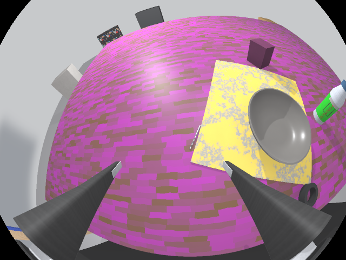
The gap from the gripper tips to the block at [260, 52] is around 348mm.
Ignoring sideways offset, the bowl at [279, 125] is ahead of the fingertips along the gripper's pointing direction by 68mm.
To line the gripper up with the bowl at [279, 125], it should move 215mm to the right and 28mm up.
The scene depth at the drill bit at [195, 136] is 212mm.
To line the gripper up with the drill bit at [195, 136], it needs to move 42mm to the right.
